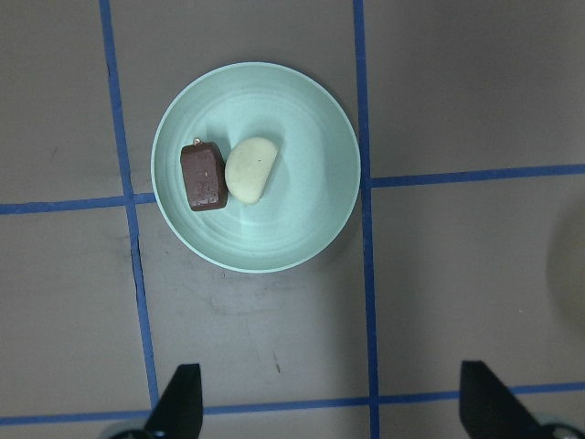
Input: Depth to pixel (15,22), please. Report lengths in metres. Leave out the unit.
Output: 0.407
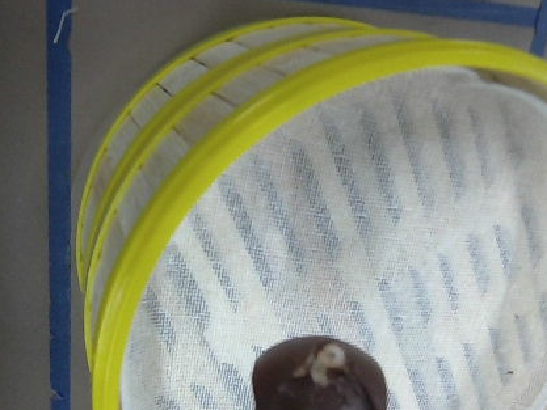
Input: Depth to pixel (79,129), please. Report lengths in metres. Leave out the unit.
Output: 0.272
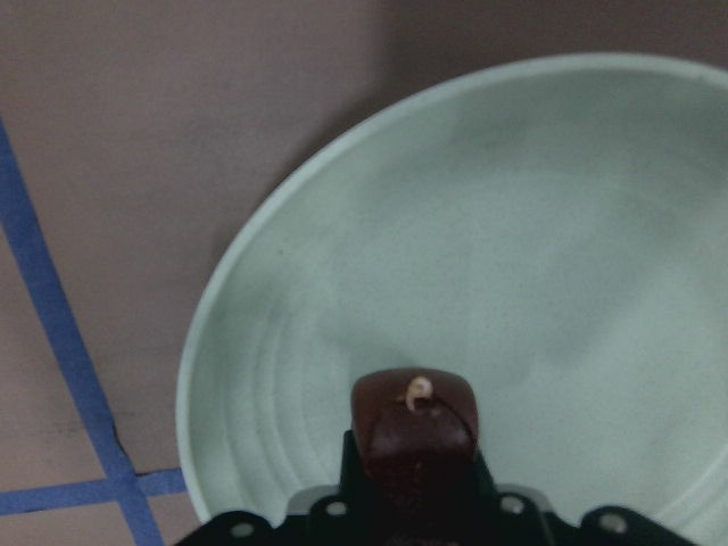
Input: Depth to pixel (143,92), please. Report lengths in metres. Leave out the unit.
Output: 0.131
